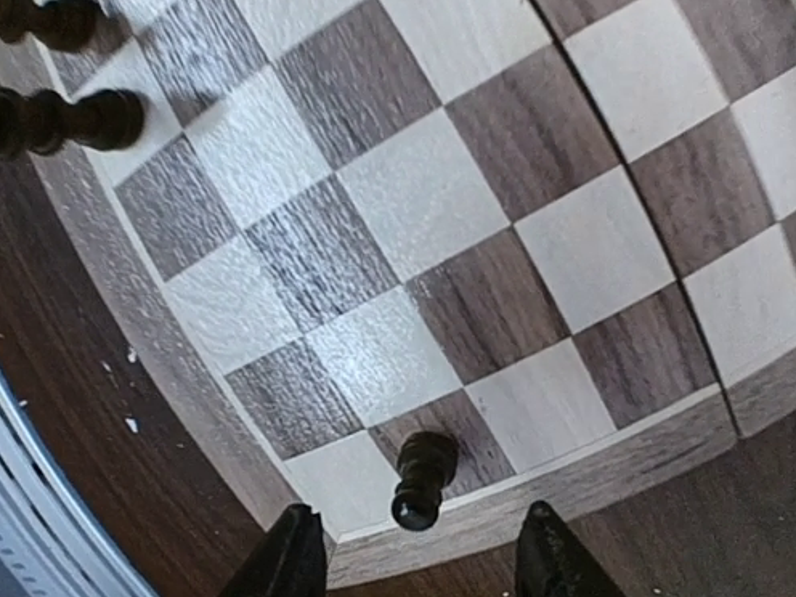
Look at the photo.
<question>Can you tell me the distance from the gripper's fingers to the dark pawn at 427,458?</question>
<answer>approx. 0.036 metres</answer>
